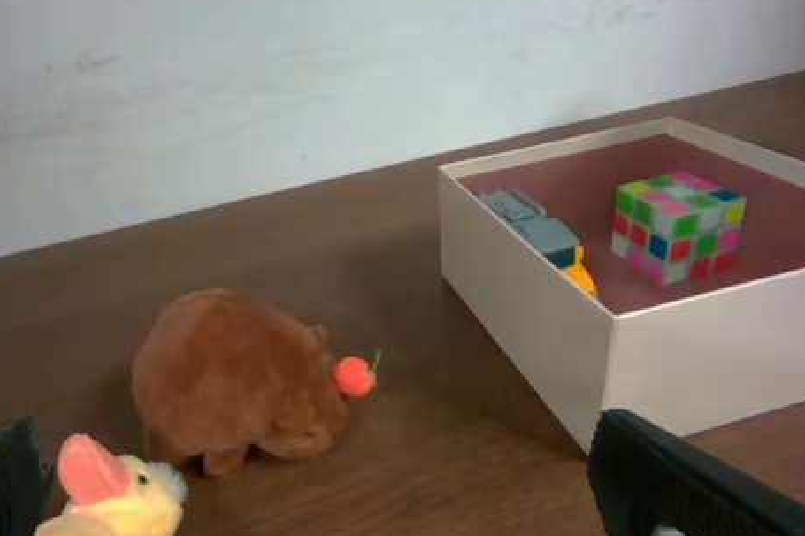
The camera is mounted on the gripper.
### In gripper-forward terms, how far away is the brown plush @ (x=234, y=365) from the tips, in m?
0.16 metres

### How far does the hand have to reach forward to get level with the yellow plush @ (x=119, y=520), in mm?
93 millimetres

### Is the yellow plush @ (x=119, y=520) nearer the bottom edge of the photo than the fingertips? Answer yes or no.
Yes

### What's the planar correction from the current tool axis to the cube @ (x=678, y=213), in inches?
9 inches right, 3 inches down

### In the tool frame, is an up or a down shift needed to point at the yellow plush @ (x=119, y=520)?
Down

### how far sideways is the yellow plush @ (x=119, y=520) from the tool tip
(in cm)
9 centimetres left

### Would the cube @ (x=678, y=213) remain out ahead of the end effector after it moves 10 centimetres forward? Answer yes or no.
Yes

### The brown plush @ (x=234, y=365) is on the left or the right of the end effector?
Left

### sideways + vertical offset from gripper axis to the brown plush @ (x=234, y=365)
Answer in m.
0.04 metres left, 0.11 metres down

